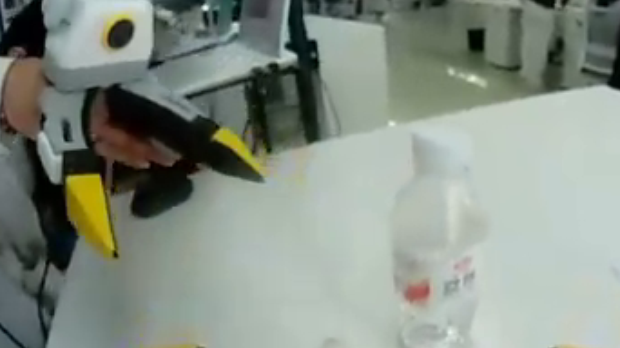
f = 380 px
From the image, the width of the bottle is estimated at 5.2 centimeters.
